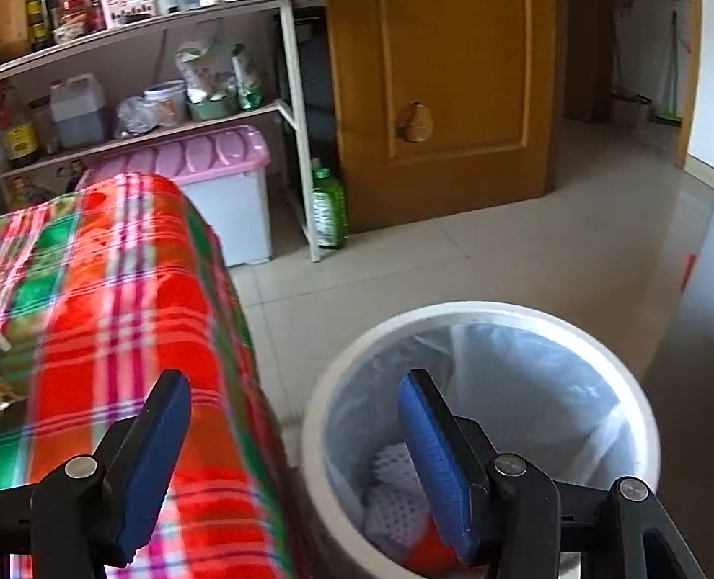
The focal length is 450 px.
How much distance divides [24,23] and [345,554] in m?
1.484

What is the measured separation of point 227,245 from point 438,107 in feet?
2.409

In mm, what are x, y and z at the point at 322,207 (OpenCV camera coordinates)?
(-92, -227, 1206)

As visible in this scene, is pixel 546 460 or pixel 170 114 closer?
pixel 546 460

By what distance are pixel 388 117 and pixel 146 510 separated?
49.11 inches

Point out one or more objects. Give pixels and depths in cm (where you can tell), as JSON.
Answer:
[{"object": "dim hallway", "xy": [645, 24]}, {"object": "open wooden door", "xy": [428, 24], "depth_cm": 106.5}, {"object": "grey metal shelf rack", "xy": [132, 30], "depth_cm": 78.9}, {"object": "lilac-lidded storage box", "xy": [216, 189], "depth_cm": 106.1}, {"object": "white bin", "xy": [547, 397], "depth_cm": 35.0}]

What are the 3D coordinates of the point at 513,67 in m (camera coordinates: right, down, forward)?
(0.520, -0.686, 1.217)

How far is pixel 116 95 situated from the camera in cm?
116.8

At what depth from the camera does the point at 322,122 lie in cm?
122.0

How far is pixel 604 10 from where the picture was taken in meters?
2.073

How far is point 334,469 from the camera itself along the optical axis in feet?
0.936

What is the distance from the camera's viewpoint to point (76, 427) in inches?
8.23

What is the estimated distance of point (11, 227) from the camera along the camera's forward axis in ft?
1.376

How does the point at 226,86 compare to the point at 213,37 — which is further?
the point at 226,86

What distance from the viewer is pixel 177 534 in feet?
0.548

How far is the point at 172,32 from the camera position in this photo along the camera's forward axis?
114.5 cm

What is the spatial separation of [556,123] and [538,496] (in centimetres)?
161.8

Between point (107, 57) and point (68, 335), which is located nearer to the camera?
point (68, 335)
